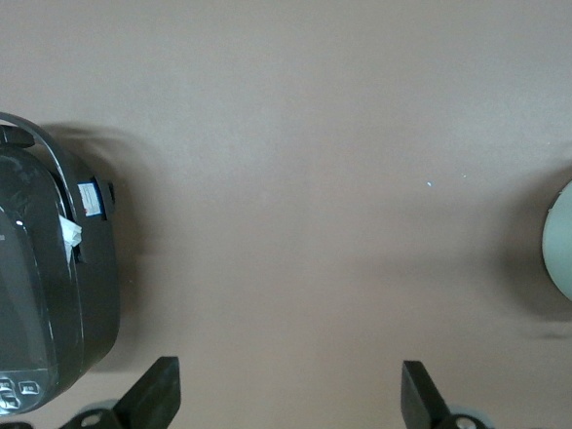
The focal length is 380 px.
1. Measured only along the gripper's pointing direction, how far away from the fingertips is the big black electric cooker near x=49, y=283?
Estimated 27.7 cm.
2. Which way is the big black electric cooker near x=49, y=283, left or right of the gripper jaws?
Easy: left.
